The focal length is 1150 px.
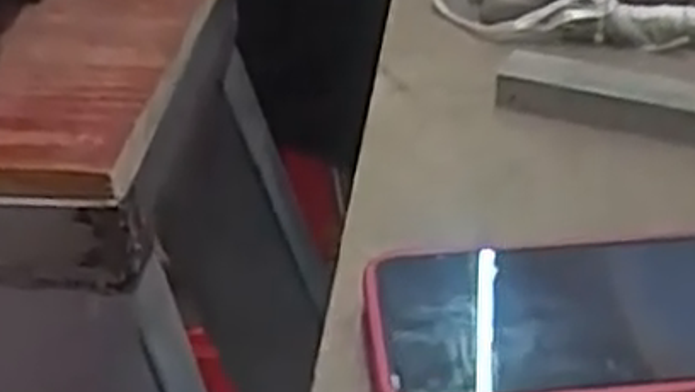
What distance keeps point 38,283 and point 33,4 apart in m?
0.196

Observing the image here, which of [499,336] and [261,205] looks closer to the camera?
[499,336]

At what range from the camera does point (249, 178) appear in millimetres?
813

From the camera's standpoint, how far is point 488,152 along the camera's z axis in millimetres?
464

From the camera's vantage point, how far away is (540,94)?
488mm

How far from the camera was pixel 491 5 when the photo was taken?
571 millimetres

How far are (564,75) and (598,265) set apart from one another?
0.446ft

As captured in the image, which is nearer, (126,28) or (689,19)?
(689,19)

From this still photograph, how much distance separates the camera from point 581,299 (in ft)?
1.174

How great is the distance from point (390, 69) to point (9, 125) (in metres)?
0.188

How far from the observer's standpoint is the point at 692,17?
0.533 meters

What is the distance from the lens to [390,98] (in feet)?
1.667

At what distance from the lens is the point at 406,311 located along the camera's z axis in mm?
354

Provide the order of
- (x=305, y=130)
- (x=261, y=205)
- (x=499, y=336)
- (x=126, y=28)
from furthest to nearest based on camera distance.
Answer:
(x=305, y=130) > (x=261, y=205) > (x=126, y=28) > (x=499, y=336)

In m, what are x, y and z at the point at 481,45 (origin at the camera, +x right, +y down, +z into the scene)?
(0.064, -0.071, 0.549)

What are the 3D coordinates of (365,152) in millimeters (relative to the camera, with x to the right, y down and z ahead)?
(7, -18, 470)

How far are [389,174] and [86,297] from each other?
193mm

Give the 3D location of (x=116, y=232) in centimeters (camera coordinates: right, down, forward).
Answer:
(-10.7, 1.7, 54.4)

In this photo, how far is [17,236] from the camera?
55.1 cm

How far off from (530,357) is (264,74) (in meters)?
0.616

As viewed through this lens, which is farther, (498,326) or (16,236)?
(16,236)

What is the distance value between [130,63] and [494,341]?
13.52 inches

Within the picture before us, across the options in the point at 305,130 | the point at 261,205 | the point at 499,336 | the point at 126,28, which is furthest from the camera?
the point at 305,130
